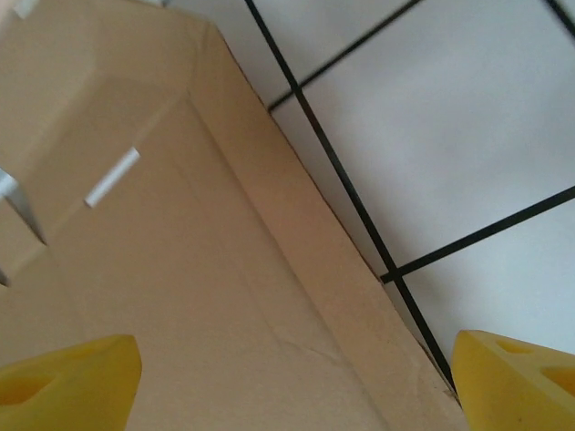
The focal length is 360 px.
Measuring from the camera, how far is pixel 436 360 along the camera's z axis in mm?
151

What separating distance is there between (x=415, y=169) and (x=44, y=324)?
0.912 ft

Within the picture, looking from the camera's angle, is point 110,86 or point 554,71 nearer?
point 554,71

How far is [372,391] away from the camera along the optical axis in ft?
0.529

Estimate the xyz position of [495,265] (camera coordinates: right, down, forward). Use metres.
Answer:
(0.082, 0.020, 0.141)

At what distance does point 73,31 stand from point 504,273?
302 mm

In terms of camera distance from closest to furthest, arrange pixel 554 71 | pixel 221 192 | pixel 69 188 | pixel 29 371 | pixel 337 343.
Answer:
1. pixel 29 371
2. pixel 554 71
3. pixel 337 343
4. pixel 221 192
5. pixel 69 188

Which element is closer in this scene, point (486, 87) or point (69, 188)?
point (486, 87)

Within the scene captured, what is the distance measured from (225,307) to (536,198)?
152mm

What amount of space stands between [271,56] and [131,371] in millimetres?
157

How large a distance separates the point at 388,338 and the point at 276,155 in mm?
101

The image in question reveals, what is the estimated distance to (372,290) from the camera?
162 mm

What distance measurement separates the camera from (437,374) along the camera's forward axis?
14.9 centimetres

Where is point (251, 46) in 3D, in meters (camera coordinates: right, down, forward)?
(-0.019, -0.089, 0.190)

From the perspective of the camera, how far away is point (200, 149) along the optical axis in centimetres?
20.3

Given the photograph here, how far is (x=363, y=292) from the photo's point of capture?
0.164 meters

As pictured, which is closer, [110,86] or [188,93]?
[188,93]

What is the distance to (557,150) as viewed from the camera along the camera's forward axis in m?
0.133

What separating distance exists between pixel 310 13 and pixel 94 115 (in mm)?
159

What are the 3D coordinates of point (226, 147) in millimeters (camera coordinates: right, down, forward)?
(-33, -37, 196)

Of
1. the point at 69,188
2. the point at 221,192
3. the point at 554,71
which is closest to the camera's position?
the point at 554,71

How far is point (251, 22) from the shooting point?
19.0 centimetres

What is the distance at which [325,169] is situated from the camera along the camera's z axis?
0.172m
